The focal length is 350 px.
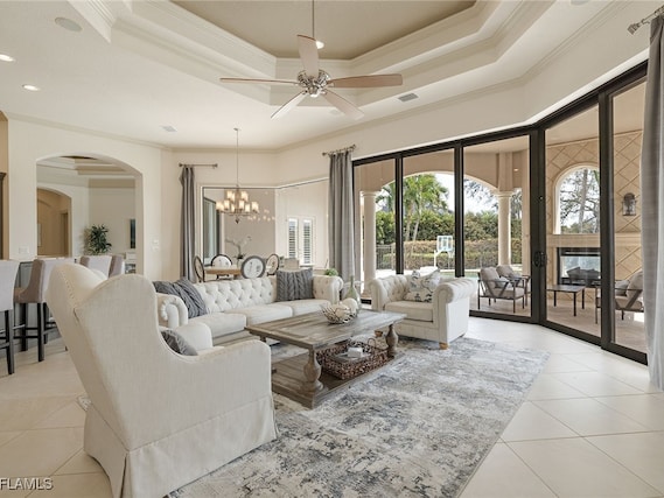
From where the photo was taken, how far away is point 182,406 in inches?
67.3

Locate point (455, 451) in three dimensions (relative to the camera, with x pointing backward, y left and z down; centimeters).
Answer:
(-193, -70, 115)

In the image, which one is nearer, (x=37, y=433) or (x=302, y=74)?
(x=37, y=433)

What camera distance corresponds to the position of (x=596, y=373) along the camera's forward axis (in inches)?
119

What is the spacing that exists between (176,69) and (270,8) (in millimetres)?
1322

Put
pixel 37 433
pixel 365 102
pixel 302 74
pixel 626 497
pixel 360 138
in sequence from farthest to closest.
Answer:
pixel 360 138, pixel 365 102, pixel 302 74, pixel 37 433, pixel 626 497

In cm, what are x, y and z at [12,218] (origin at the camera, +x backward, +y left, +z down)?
(-554, 493, -47)

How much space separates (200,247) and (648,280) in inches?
293

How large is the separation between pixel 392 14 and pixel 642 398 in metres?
4.31

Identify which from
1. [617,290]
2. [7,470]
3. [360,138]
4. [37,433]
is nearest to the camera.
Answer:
[7,470]

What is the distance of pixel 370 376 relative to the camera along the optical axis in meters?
3.02

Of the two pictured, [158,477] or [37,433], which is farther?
[37,433]

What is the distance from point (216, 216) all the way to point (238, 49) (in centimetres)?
567

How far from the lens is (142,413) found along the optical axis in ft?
5.20

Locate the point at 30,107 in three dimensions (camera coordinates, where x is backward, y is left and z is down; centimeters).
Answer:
(-535, 449, -211)

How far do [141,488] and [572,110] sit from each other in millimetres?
5351

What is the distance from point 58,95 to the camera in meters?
4.90

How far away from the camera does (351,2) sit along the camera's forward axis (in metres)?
3.64

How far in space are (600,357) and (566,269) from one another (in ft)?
5.58

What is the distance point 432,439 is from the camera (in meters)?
2.06

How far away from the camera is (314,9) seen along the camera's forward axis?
3774 mm

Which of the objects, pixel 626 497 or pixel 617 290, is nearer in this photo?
pixel 626 497

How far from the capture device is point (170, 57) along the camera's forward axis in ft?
13.4
